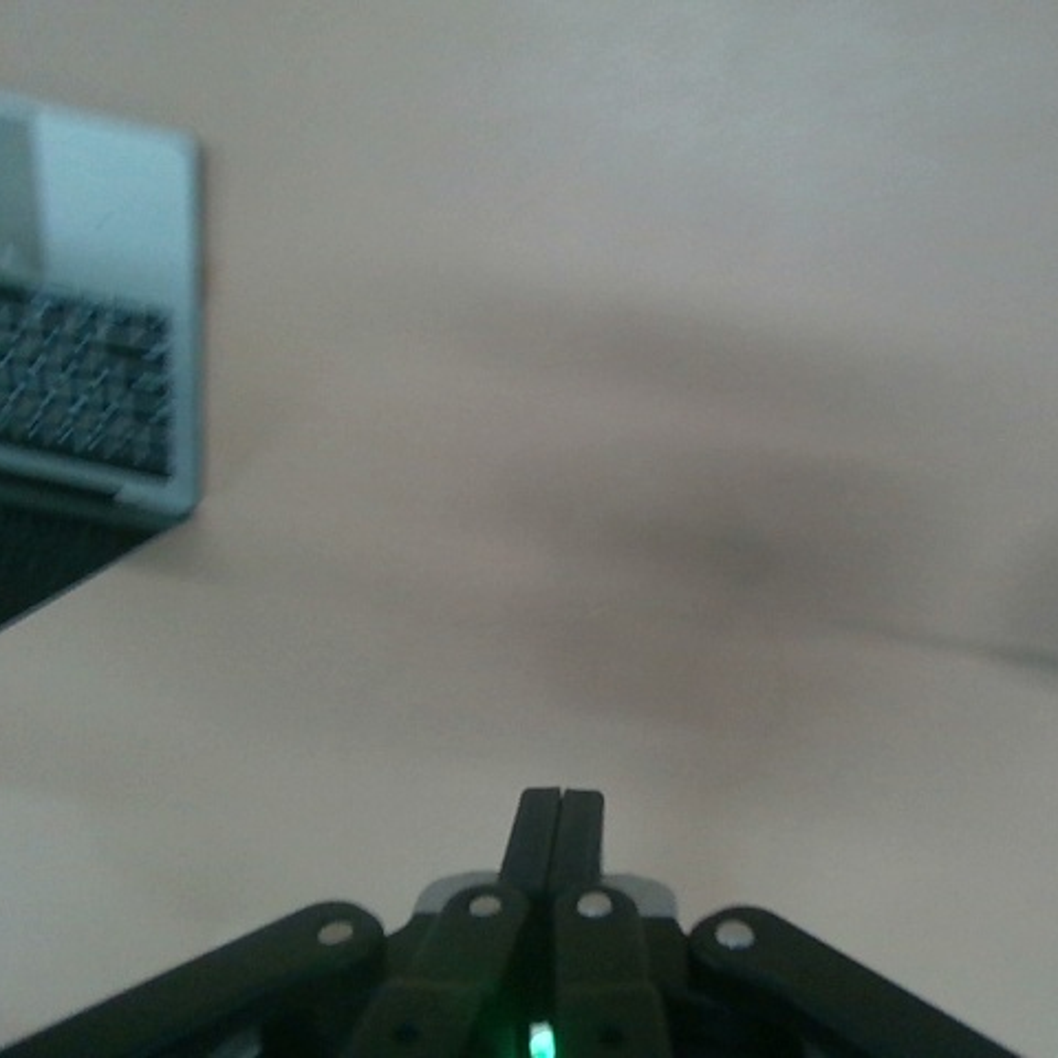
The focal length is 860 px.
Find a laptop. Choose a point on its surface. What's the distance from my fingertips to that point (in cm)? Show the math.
Where the fingertips would meet: pixel (566, 843), depth ≈ 16.4 cm
Laptop: pixel (56, 219), depth ≈ 45.3 cm
Forward = object depth − fingertip depth = 45.3 − 16.4 = 28.9 cm
Right of the fingertips ≈ -29.3 cm
Down from the fingertips ≈ -22.8 cm
Straight-line distance = √(forward² + right² + down²) = √(28.9² + (-29.3)² + (-22.8)²) = 47.0 cm
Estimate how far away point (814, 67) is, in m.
0.405
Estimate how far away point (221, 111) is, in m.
0.433
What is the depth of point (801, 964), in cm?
10.3
